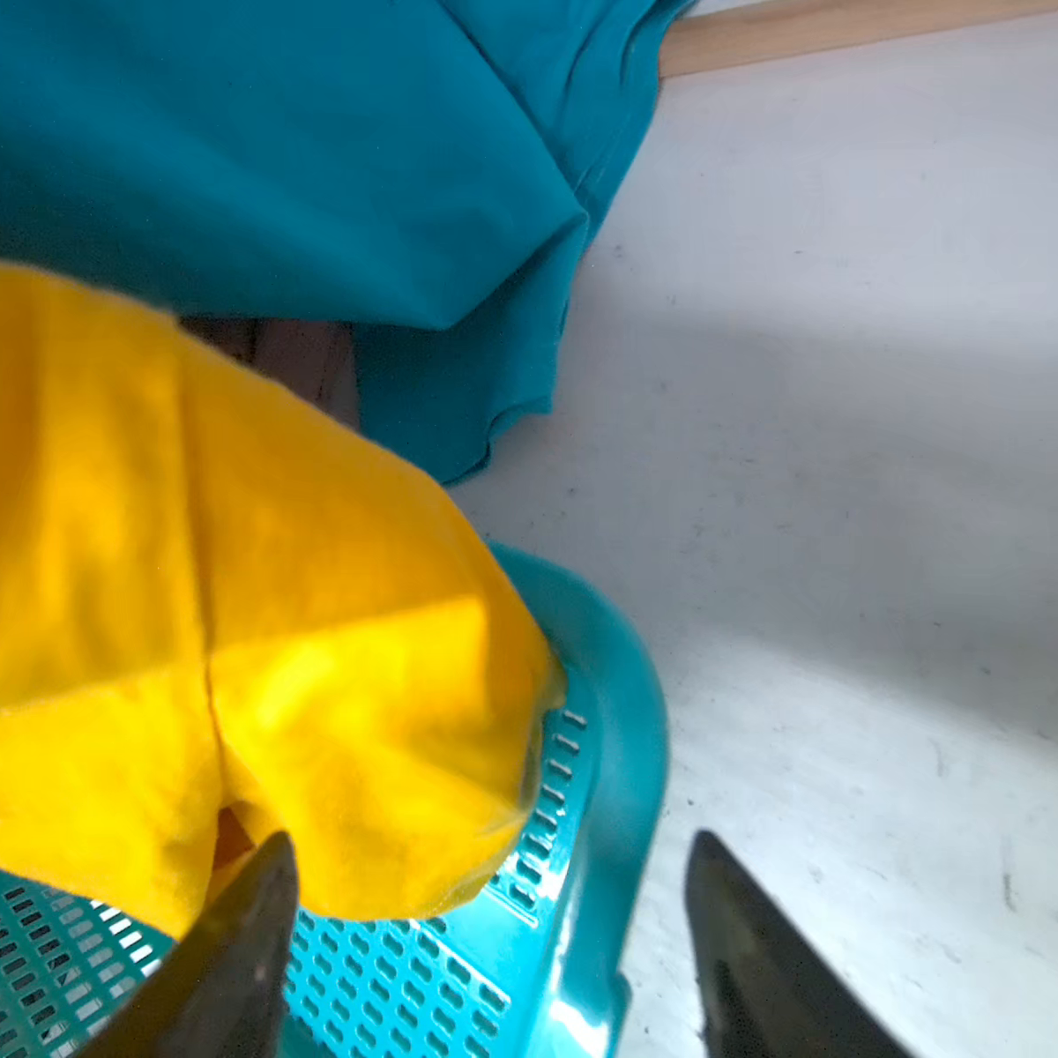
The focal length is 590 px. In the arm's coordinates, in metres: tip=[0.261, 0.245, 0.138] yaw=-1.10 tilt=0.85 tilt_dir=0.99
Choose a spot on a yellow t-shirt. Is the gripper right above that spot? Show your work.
Yellow t-shirt: at (44, 600)
Spot straight below the gripper: (669, 768)
Offset right in the picture ≈ -0.043 m
Offset up in the picture ≈ 0.035 m
Picture right, in the arm's axes = (cos(yaw), sin(yaw)) = (cos(-1.10), sin(-1.10)) = (0.454, -0.891)
Picture up, in the arm's axes = (-sin(yaw), cos(yaw)) = (0.891, 0.454)
Move = offset right × picture right + offset up × picture up = -0.043 × (0.454, -0.891) + 0.035 × (0.891, 0.454) = (0.012, 0.054) m
Goal = tip + move = (0.261, 0.245) + (0.012, 0.054) = (0.273, 0.299) m
Distance to move = √(0.012² + 0.054²) = 0.055 m
Lined up (within 0.02 m)? 0.055 ≥ 0.02, so no
